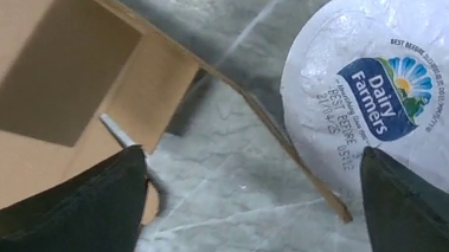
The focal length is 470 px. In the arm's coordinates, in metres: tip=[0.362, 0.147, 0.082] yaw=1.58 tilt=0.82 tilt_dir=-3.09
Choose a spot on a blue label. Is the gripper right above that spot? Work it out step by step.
Blue label: at (392, 90)
Spot straight below the gripper: (265, 130)
Gap right in the image ≈ 0.046 m
Gap up in the image ≈ 0.021 m
Image right, in the arm's axes = (cos(yaw), sin(yaw)) = (cos(1.58), sin(1.58)) = (-0.009, 1.000)
Image up, in the arm's axes = (-sin(yaw), cos(yaw)) = (-1.000, -0.009)
Move = gap right · image right + gap up · image up = 0.046 · (-0.009, 1.000) + 0.021 · (-1.000, -0.009) = (-0.021, 0.046) m
Goal = tip + move = (0.362, 0.147) + (-0.021, 0.046) = (0.341, 0.193) m
Distance to move = √((-0.021)² + 0.046²) = 0.051 m
Lined up (within 0.02 m)? 0.051 ≥ 0.02, so no
